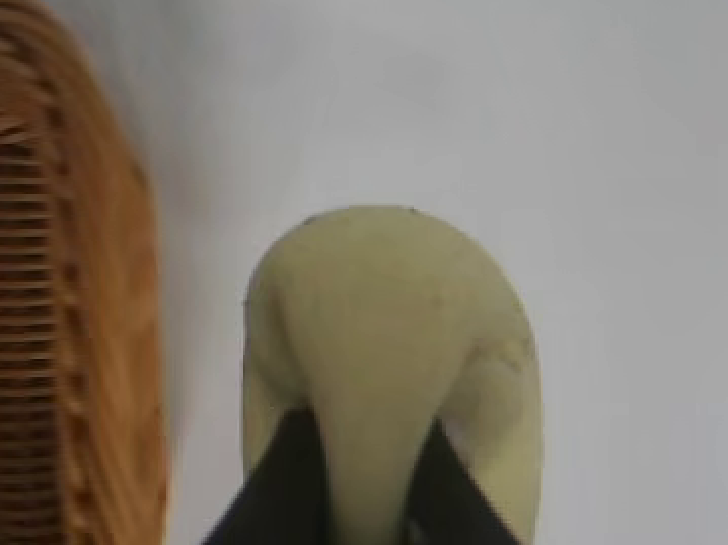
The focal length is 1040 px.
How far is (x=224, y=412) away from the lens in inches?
11.80

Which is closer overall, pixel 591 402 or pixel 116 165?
pixel 116 165

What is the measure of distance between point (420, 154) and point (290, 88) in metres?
0.042

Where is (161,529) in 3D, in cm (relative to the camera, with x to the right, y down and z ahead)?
(-5.6, 7.1, 28.3)

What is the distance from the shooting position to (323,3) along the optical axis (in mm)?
286

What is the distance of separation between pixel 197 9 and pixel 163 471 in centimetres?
13.3

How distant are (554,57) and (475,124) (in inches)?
1.10

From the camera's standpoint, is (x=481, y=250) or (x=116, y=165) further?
(x=481, y=250)

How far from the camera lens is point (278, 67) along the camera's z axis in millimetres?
289

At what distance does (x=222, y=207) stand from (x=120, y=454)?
0.102 metres

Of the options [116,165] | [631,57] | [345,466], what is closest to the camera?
[345,466]

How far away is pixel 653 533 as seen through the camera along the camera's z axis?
284 millimetres

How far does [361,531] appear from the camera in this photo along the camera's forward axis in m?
0.095

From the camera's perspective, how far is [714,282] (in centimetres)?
27.5

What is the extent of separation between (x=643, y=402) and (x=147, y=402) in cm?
13.5

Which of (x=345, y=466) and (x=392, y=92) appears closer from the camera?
(x=345, y=466)

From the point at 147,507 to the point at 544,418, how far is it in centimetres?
11.1

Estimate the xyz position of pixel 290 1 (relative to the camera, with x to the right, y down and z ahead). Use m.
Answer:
(-0.021, -0.078, 0.287)

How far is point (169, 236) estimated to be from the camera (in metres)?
0.298

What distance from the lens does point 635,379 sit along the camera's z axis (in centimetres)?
28.1

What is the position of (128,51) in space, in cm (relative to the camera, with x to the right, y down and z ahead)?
(-6.9, -6.5, 29.6)

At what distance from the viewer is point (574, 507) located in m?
0.286

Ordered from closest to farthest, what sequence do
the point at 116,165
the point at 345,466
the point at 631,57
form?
the point at 345,466 < the point at 116,165 < the point at 631,57
